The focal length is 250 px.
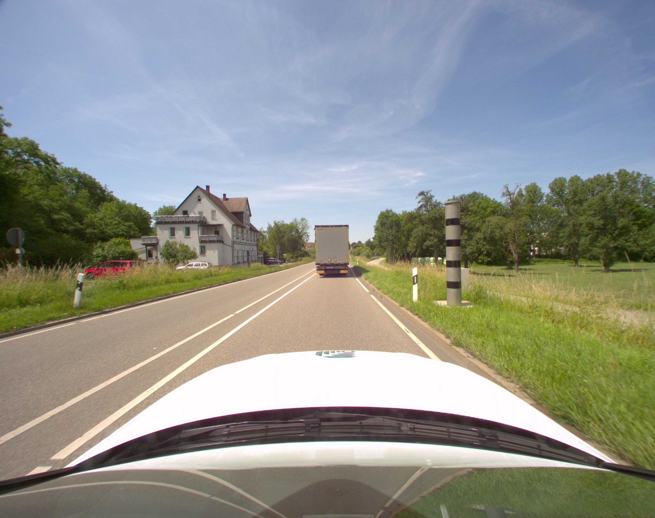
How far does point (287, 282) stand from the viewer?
15287mm

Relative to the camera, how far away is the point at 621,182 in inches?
2422

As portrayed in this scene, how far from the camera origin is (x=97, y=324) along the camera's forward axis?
591cm

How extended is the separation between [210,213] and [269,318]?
41.3 m

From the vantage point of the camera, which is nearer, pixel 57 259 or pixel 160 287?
pixel 160 287

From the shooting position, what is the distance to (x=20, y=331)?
17.2 ft

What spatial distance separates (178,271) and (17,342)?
9490mm

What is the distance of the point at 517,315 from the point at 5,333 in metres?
10.8

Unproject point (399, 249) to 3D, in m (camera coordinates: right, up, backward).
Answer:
(16.83, 1.99, -61.41)

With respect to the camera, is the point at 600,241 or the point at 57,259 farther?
the point at 600,241

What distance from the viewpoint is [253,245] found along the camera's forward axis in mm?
55101

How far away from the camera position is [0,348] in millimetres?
4445

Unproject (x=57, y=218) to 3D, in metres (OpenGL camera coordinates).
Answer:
(-43.09, 6.05, -38.48)

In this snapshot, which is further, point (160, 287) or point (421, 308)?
point (160, 287)

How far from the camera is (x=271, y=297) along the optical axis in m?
9.53

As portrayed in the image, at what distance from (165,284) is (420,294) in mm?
12383

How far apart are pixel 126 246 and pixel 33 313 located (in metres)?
22.8

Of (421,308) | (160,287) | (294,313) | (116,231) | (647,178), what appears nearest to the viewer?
(421,308)

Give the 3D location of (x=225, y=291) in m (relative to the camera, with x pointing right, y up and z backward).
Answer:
(-5.00, -1.59, -11.51)

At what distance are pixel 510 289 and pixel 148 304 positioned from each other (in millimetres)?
11233

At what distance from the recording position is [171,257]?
31188 mm

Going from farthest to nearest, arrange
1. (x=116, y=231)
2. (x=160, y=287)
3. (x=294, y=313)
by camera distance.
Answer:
1. (x=116, y=231)
2. (x=160, y=287)
3. (x=294, y=313)

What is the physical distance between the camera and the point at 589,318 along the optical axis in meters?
4.35
